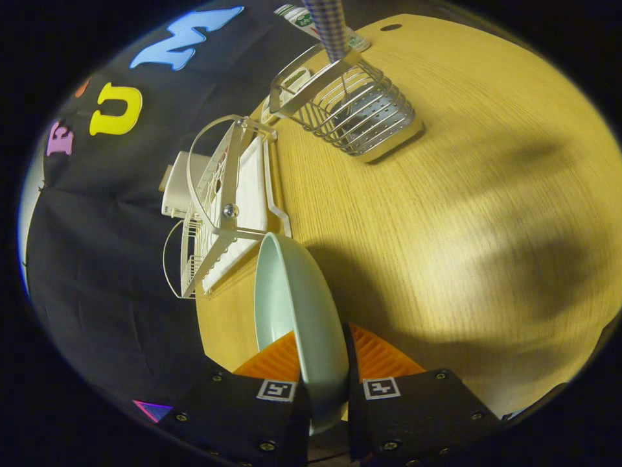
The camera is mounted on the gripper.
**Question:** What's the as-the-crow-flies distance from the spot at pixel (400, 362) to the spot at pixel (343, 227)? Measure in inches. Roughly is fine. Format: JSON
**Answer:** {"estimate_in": 5}

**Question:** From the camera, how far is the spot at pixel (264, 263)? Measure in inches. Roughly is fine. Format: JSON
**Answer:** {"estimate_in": 8}

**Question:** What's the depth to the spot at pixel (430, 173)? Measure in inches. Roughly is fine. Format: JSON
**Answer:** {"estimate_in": 5}

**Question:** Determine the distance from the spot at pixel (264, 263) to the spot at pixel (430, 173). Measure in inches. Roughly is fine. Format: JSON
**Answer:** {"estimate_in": 7}

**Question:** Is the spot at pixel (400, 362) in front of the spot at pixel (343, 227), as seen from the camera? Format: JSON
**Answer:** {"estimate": true}

